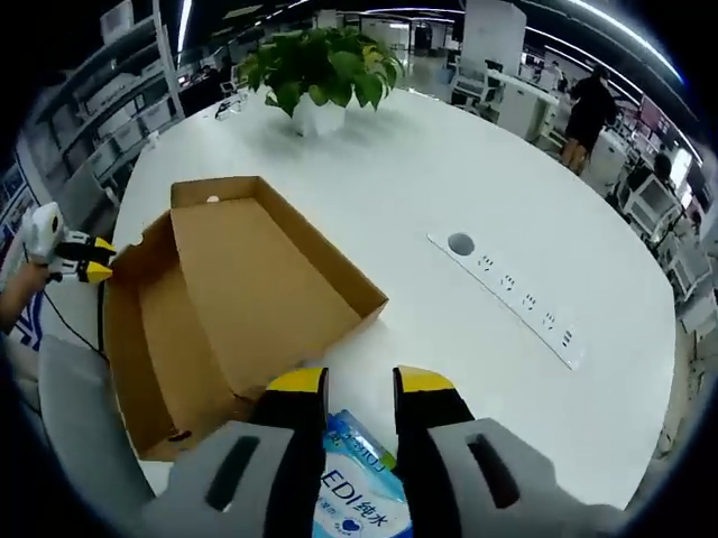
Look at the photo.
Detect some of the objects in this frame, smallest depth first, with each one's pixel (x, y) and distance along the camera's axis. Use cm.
brown cardboard box: [231, 288], 20.9 cm
white power strip: [557, 331], 22.7 cm
white cabinet: [522, 112], 173.6 cm

